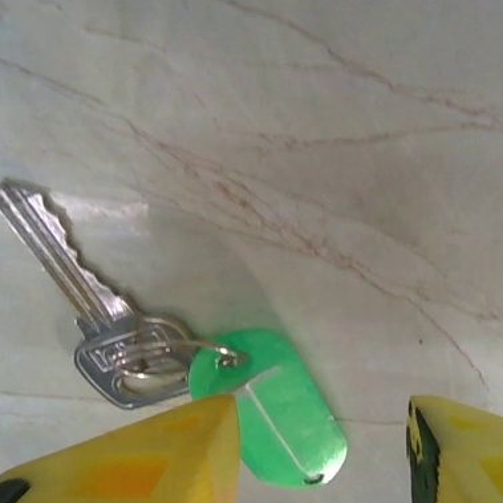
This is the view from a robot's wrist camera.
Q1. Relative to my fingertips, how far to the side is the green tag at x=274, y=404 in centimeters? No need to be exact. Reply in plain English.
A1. Roughly 1 centimeter to the left for the green tag at x=274, y=404.

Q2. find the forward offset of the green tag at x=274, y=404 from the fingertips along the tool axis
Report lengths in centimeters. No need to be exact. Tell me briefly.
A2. Approx. 1 centimeter.

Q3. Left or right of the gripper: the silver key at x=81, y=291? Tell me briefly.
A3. Going by the photo, left.

